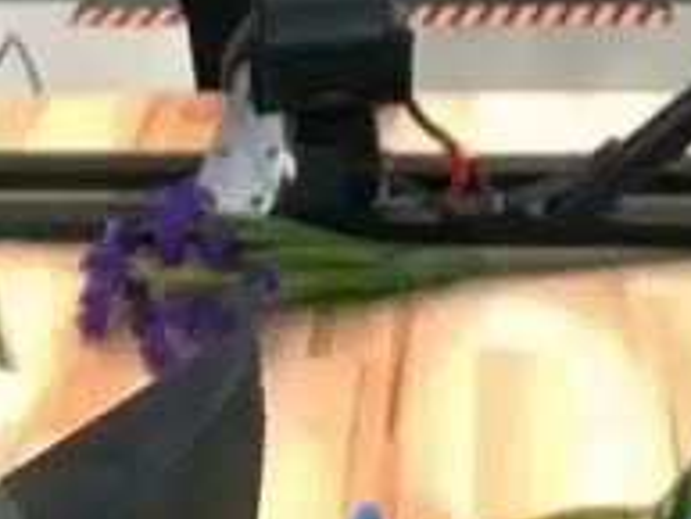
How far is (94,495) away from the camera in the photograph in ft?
0.243

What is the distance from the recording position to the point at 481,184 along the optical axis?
682 millimetres

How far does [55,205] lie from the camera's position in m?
0.711

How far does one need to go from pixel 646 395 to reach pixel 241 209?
0.827ft

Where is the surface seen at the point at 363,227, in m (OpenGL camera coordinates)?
(0.011, 0.019, -0.673)

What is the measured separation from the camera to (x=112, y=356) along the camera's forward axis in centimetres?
61.7

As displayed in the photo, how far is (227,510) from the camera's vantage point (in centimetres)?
9.2

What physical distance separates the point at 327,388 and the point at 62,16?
2464 millimetres

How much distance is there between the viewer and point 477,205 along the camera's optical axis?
2.186 ft

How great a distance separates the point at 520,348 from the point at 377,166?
0.143 m

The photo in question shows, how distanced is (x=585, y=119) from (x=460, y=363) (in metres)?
0.238

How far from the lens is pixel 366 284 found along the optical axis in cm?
63.7

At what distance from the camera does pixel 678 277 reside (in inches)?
25.07

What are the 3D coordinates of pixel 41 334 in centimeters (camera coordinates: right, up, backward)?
(-16.2, -3.9, -63.4)

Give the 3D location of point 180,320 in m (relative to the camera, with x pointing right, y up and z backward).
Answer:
(-0.085, -0.031, -0.616)

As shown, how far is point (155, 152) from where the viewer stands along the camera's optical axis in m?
0.748
